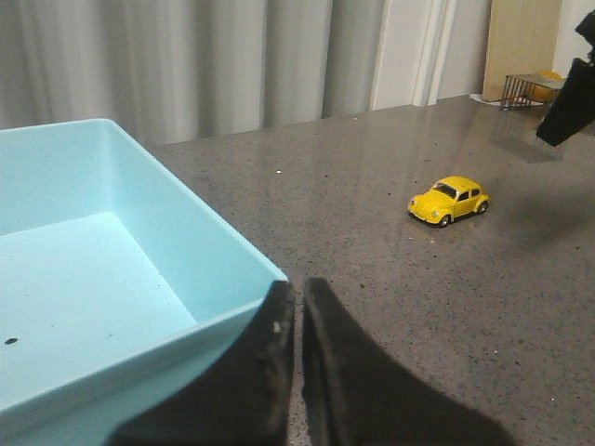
Query: Quick one: depth of the spot at <93, 251>? Tell me briefly.
Result: Around 413 mm.
Query: What's the range from the camera to the spot at <159, 277>? Tell me briefly.
Result: About 387 mm.
Query: How far back from the lens is the spot at <179, 153>? Tell me briefly.
Result: Around 650 mm.
Query: what is distance of the spot at <498, 256> to the camera
Tell me briefly.
Result: About 475 mm from the camera.
